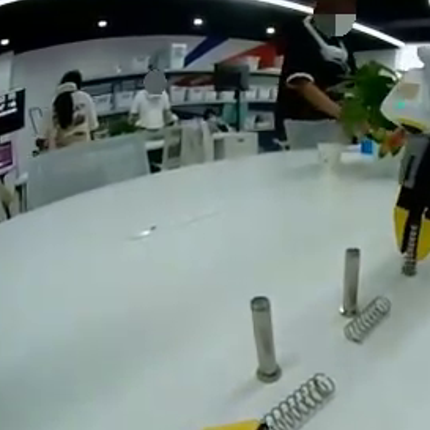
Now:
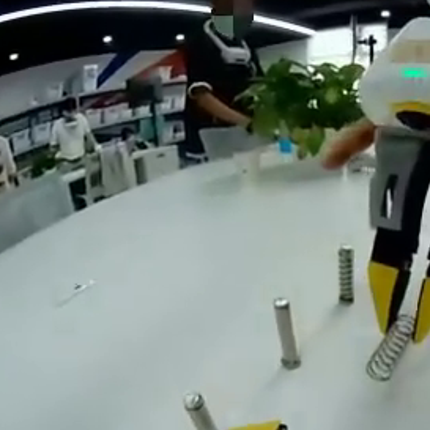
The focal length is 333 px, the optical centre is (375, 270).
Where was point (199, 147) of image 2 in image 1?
[283, 136]
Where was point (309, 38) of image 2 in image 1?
[398, 49]
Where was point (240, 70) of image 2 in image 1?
[335, 68]
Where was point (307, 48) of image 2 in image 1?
[396, 58]
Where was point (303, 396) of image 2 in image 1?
[353, 340]
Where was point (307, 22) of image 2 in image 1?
[397, 33]
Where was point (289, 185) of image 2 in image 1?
[365, 180]
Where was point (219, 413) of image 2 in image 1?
[272, 341]
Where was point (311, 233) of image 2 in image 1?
[382, 220]
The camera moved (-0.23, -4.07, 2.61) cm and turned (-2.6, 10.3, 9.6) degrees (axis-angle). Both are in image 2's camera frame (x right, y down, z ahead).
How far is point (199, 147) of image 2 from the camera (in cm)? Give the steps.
Same point in image 1: (283, 136)
Lens distortion: too large to triangulate
Depth ≈ 126.1 cm
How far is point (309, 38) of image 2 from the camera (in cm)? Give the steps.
Same point in image 1: (398, 49)
Lens distortion: too large to triangulate
Depth ≈ 435.4 cm
